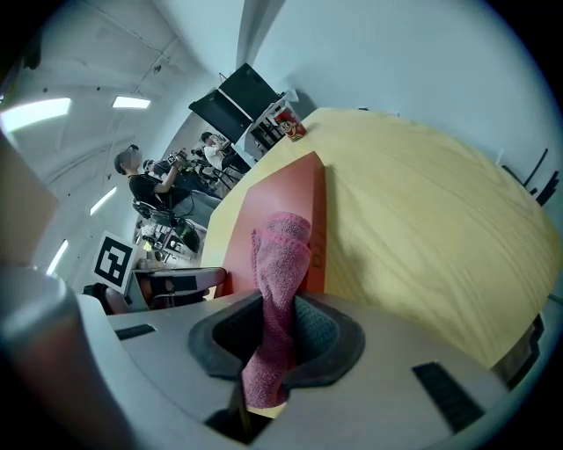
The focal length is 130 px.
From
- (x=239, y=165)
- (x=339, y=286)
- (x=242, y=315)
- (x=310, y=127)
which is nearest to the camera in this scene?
(x=242, y=315)

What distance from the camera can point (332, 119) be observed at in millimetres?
270

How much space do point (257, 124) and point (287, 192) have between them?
1.31 meters

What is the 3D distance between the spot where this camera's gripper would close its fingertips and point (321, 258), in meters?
0.06

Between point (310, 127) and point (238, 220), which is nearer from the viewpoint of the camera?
point (238, 220)

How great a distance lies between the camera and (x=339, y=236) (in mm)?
142

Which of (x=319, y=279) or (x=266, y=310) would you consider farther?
(x=319, y=279)

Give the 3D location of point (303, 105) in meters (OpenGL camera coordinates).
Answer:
(0.300, 1.443, -1.346)

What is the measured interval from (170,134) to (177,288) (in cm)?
515.7

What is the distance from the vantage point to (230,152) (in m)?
2.69

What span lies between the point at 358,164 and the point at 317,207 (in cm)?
9.6

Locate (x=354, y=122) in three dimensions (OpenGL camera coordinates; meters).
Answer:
(0.150, 0.195, -0.210)

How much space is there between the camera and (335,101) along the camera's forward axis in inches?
34.84

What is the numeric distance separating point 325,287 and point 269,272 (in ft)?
0.24

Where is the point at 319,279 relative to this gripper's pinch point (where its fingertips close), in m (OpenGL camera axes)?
(0.047, -0.007, -0.017)

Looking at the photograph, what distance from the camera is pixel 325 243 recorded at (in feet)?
0.48

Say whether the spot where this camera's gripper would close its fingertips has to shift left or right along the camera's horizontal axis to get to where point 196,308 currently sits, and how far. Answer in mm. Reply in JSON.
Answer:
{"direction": "left", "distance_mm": 39}

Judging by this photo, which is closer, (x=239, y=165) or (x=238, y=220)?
(x=238, y=220)

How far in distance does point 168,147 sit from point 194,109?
4281 mm

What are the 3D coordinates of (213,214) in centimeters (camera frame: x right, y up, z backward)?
(-29.5, 2.6, -55.2)

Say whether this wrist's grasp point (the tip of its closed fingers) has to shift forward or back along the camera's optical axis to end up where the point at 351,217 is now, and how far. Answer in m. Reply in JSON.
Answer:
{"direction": "forward", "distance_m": 0.036}

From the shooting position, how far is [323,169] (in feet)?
0.66

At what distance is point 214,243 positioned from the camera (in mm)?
392

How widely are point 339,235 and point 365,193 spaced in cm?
6.0

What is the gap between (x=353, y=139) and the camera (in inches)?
7.66

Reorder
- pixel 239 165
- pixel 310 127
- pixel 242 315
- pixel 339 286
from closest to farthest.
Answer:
pixel 242 315 < pixel 339 286 < pixel 310 127 < pixel 239 165
